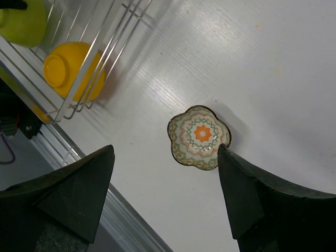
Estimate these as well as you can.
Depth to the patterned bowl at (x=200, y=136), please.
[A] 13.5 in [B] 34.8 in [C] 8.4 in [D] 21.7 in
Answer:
[A] 13.5 in
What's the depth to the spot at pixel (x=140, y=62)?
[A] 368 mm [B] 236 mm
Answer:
[A] 368 mm
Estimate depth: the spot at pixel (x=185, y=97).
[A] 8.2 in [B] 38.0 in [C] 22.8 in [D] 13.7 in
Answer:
[D] 13.7 in
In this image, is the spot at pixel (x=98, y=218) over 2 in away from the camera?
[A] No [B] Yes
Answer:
[B] Yes
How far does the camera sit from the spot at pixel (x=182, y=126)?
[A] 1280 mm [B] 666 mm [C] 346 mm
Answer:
[C] 346 mm
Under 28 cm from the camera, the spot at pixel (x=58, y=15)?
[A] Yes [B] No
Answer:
[B] No
